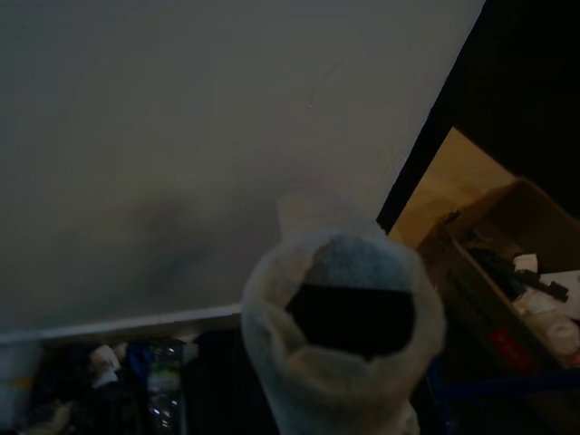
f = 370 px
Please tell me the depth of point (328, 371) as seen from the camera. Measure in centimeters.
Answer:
6 cm
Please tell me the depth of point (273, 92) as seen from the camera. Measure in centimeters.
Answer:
30 cm
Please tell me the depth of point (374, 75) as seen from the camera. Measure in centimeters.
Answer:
31 cm
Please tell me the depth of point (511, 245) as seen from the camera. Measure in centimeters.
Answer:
86 cm
